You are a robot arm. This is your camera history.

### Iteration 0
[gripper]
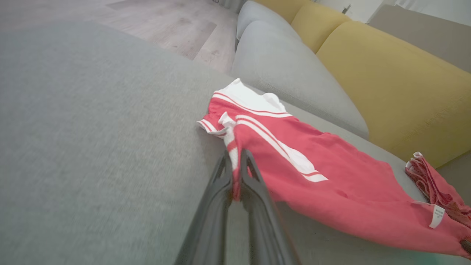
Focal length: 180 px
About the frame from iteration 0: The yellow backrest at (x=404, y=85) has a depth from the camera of 70.0 centimetres.

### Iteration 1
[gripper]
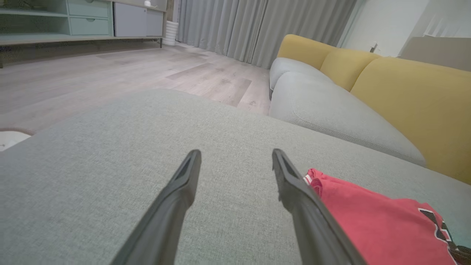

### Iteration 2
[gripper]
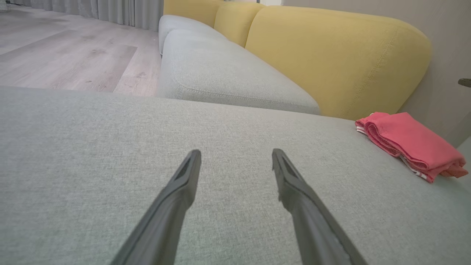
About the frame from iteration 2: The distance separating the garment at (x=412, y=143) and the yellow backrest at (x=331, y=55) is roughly 51.7 centimetres.
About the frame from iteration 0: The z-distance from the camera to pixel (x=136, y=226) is 14.3 centimetres.
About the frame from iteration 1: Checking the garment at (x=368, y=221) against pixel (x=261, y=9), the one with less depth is the garment at (x=368, y=221).
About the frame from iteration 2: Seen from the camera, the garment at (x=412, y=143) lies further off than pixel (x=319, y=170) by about 9.8 centimetres.
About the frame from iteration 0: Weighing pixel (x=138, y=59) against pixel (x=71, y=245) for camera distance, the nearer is pixel (x=71, y=245).
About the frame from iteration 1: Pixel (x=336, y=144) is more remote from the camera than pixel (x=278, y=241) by 22.5 centimetres.
